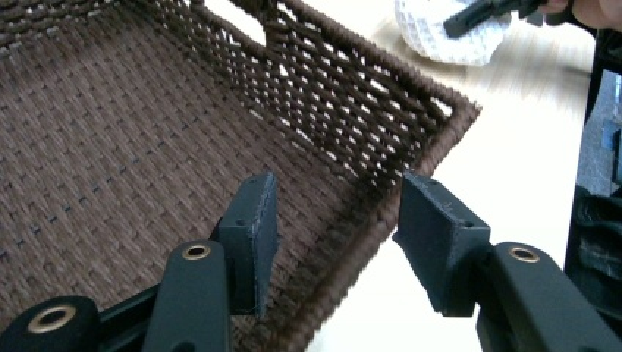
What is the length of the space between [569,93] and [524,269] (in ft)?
1.382

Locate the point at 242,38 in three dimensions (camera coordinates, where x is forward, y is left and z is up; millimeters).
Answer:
(264, 57, 115)

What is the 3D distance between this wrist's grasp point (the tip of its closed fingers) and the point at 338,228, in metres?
0.136

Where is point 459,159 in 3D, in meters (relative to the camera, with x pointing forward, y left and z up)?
(0.303, -0.142, 0.016)

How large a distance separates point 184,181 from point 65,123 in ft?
0.405

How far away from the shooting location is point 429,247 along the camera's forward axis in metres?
0.084

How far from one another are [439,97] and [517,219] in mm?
168

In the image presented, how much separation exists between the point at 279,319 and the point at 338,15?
36.7 cm

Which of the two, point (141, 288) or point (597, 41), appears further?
point (597, 41)

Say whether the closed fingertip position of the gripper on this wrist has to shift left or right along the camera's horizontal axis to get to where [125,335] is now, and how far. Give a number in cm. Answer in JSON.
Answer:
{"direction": "left", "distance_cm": 4.5}

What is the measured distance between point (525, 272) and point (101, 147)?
0.303 m

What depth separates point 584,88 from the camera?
0.379m

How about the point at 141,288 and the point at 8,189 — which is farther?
the point at 8,189

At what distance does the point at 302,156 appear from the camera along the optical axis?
276 mm

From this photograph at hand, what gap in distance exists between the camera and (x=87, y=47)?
0.324m

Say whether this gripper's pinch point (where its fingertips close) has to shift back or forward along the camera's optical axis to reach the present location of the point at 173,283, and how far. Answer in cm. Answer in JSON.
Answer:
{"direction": "back", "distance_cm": 5.4}

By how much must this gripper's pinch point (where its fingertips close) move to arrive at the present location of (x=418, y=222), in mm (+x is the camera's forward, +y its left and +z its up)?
(-23, -21, -6)

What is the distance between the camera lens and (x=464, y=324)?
0.225 meters

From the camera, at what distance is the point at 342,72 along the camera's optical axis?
0.710 feet

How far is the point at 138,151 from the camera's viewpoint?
0.879 feet

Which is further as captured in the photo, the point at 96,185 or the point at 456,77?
the point at 456,77

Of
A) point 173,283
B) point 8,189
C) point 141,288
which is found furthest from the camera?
point 8,189

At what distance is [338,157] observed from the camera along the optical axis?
268 millimetres

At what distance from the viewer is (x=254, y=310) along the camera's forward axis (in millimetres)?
78

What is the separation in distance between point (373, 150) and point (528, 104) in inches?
9.36

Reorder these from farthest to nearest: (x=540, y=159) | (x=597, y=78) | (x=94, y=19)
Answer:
(x=597, y=78)
(x=94, y=19)
(x=540, y=159)

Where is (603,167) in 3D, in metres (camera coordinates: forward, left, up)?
(1.192, -1.104, 0.032)
